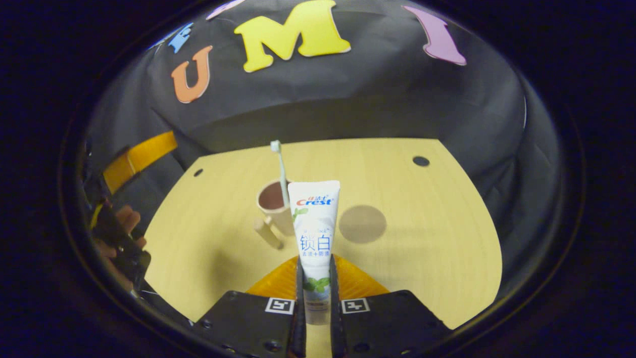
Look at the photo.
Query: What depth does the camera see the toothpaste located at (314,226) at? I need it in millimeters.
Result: Approx. 125 mm.
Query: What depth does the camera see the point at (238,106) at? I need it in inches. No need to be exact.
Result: Approx. 19 in.
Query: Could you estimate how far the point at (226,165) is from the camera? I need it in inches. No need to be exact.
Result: Approx. 20 in.
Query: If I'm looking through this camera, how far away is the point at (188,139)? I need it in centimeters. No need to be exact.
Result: Approx. 60 cm.
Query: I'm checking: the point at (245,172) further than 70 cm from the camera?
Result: Nope.
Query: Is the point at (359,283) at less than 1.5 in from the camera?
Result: Nope.
